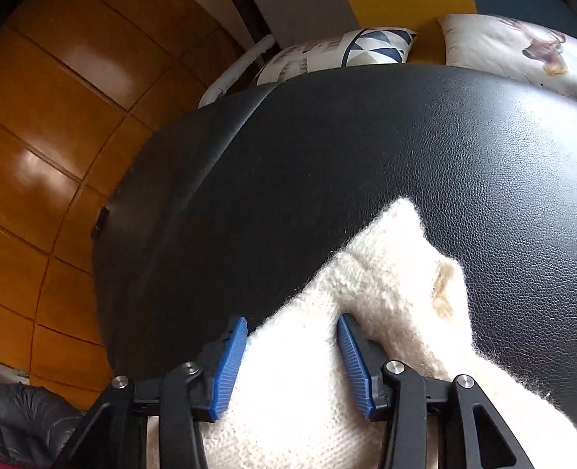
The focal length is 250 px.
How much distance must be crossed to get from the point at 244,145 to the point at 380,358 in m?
0.27

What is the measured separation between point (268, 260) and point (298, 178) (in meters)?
0.07

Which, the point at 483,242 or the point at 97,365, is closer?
the point at 483,242

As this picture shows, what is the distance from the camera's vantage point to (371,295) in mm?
94

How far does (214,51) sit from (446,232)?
4.536 feet

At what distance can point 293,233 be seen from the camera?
178 millimetres

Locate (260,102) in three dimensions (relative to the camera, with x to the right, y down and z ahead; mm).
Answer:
(-41, -195, 324)

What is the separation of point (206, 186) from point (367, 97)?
20.7 cm

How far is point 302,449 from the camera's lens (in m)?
0.06

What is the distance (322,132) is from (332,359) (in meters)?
0.19

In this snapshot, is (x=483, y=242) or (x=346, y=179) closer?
(x=483, y=242)

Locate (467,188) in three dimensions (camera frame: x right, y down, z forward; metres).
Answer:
(0.109, -0.031, 0.119)

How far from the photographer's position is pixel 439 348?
7.3 cm

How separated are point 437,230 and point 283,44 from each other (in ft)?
3.27

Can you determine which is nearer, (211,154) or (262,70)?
(211,154)

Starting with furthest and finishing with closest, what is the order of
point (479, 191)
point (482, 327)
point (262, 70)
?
point (262, 70) > point (479, 191) > point (482, 327)

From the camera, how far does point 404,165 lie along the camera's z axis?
15.2cm

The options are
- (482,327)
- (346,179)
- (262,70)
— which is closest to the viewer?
(482,327)

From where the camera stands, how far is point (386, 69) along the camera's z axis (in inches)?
8.32

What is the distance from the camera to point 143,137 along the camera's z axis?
915 millimetres

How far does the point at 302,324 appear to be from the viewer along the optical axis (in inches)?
3.92

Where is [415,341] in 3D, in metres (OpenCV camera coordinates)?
(0.047, 0.039, 0.076)

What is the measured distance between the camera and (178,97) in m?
0.96
